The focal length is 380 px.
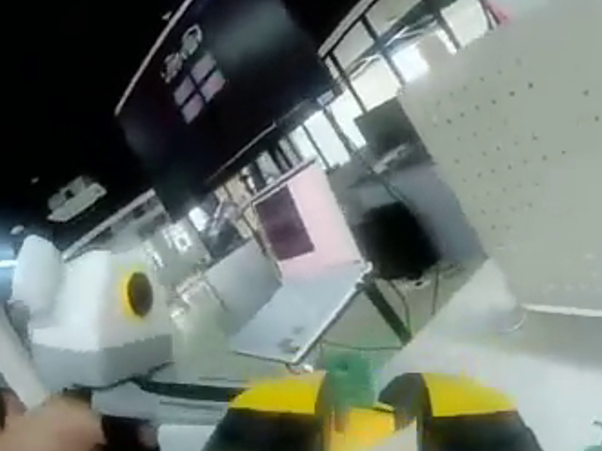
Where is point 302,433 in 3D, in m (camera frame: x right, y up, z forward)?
(-0.001, -0.046, 0.076)

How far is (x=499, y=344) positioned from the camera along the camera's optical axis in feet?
1.56

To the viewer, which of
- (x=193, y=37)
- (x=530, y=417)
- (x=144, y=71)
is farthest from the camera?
(x=144, y=71)

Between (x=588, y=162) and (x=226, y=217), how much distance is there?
5034mm

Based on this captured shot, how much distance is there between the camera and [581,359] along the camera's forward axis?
0.34 meters

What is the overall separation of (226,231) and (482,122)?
16.512ft

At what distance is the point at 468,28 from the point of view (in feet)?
10.82

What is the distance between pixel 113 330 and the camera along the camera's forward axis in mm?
160

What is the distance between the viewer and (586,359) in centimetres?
33.6

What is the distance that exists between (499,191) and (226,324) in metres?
4.39

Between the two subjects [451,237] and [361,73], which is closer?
[451,237]

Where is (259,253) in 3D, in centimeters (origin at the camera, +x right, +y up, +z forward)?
(-46.1, -31.0, 421.5)

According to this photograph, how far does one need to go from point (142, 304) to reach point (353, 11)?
5.10m

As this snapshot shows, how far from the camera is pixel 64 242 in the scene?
211.90 inches

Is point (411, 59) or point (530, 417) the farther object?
point (411, 59)

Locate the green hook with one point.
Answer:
[348, 380]

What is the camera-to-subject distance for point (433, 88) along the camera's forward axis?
409mm

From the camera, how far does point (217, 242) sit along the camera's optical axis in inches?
213.71
